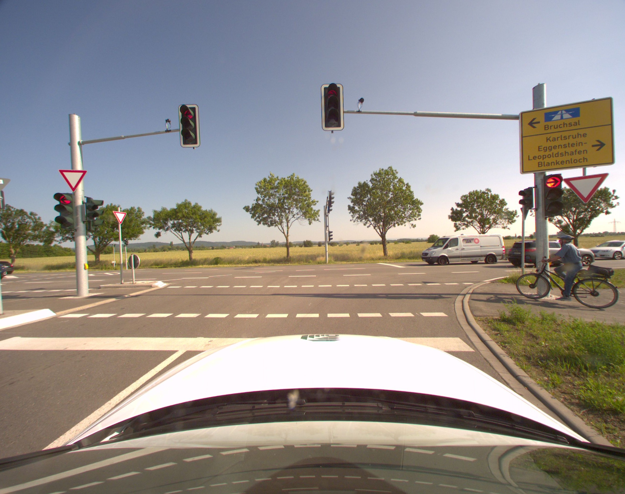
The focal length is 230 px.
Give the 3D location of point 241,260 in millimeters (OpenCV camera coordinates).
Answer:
(-10715, 2110, 33419)

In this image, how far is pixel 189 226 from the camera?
37.5 m

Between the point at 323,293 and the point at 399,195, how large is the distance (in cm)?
3084

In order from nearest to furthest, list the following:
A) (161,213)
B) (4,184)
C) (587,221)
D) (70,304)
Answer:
(4,184)
(70,304)
(161,213)
(587,221)

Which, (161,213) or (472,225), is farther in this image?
(472,225)

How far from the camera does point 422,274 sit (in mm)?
12258

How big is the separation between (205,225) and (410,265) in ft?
91.7

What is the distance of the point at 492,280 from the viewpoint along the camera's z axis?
31.1ft

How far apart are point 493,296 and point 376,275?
233 inches

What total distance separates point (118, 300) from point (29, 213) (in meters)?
49.5

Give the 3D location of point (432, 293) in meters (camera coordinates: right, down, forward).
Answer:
(3.60, 1.48, 7.29)

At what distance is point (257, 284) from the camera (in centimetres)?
1007

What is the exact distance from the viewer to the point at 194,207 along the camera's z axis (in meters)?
33.3

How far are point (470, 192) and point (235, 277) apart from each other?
36136 millimetres

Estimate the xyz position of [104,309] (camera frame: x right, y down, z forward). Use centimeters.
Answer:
(-554, 163, 609)

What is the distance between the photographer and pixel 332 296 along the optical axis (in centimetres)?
710

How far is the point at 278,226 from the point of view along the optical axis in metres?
34.4

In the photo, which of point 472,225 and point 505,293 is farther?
point 472,225

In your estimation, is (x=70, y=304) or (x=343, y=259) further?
(x=343, y=259)

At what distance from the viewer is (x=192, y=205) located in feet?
109

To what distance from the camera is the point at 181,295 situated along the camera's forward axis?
307 inches

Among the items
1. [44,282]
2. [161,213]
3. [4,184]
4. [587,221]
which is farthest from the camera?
[587,221]

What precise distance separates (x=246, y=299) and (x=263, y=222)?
29203mm
